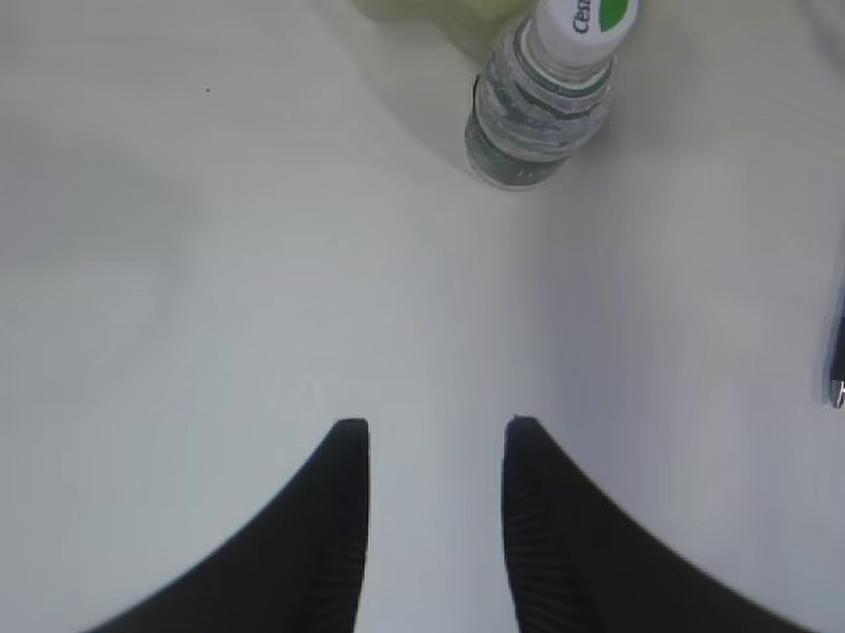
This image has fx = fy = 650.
How far above or below the gripper's pointing line does the bottle near (541, 95) sit in the in-hand camera, in millimetres? Return JSON. Use signs: + is up.
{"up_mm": 57}

Does the TCP fall short of the bottle near (541, 95) after 400 millimeters along its heading? Return JSON.
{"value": false}

Need the left-right offset of the bottle near (541, 95) wrt the fingertips. (Unit: millimetres) Return JSON. Use signs: + is right.
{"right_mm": 43}

